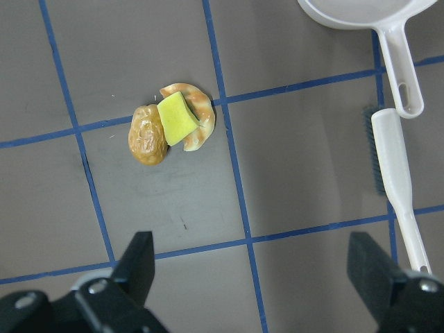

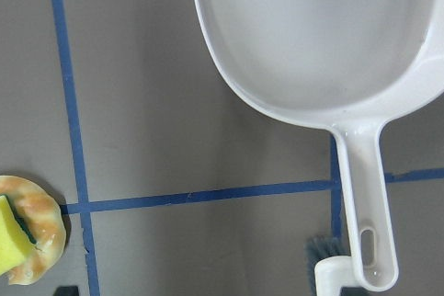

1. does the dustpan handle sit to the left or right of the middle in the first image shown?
right
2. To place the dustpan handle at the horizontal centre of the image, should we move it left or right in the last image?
left
